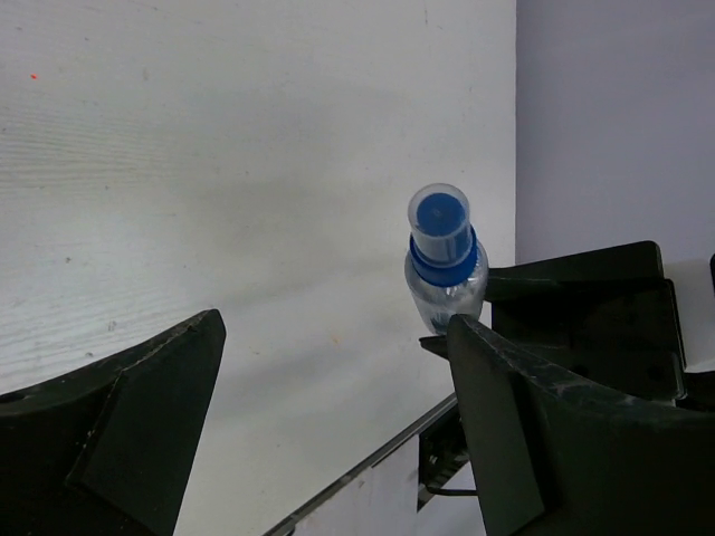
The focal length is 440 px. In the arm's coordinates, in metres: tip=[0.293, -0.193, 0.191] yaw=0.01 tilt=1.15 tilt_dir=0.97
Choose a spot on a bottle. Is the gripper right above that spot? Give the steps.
Bottle: pixel (445, 261)
Spot straight below the gripper: (114, 293)
Gap right in the picture ≈ 0.013 m
Gap up in the picture ≈ 0.021 m
Picture right, in the arm's axes = (cos(yaw), sin(yaw)) = (cos(0.01), sin(0.01)) = (1.000, 0.010)
Picture up, in the arm's axes = (-sin(yaw), cos(yaw)) = (-0.010, 1.000)
Move = gap right · picture right + gap up · picture up = 0.013 · (1.000, 0.010) + 0.021 · (-0.010, 1.000) = (0.013, 0.021) m
New position = tip + move = (0.293, -0.193) + (0.013, 0.021) = (0.306, -0.172) m
Length of the move = √(0.013² + 0.021²) = 0.025 m
Lined up (within 0.02 m)? 0.025 ≥ 0.02, so no
